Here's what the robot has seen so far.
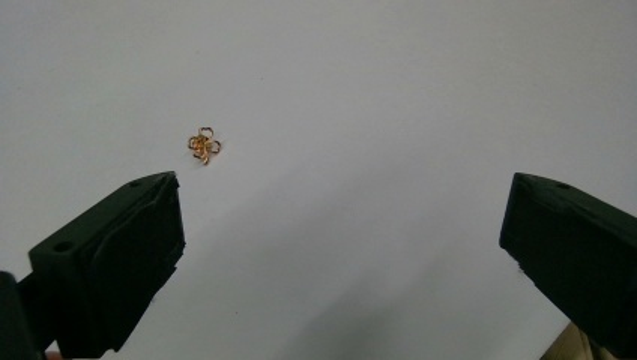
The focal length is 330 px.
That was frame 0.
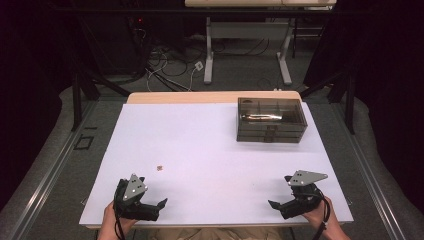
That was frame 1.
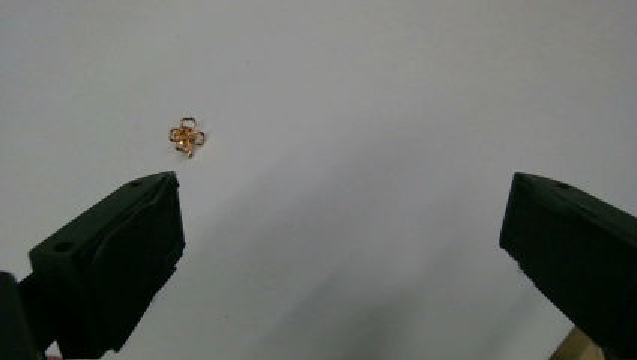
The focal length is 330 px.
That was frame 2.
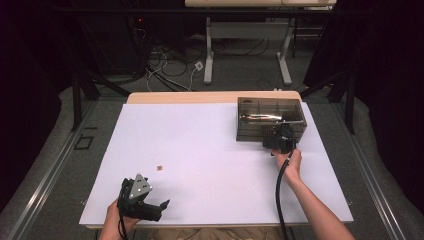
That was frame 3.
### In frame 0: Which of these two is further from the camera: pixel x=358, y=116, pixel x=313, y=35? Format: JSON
{"value": "pixel x=313, y=35"}

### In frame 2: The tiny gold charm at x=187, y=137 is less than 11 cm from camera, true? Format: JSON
{"value": false}

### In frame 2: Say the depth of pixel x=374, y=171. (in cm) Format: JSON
{"value_cm": 16.3}

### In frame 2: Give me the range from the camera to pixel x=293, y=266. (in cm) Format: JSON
{"value_cm": 14.6}

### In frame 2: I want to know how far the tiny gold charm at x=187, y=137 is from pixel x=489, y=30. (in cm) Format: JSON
{"value_cm": 19.1}

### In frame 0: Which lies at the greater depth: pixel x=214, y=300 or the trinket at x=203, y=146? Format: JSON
{"value": "trinket at x=203, y=146"}

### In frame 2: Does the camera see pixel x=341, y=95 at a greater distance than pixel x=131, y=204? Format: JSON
{"value": true}

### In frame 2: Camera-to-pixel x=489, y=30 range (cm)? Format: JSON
{"value_cm": 19.9}

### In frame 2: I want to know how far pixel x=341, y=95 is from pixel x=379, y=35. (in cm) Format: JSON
{"value_cm": 5.4}

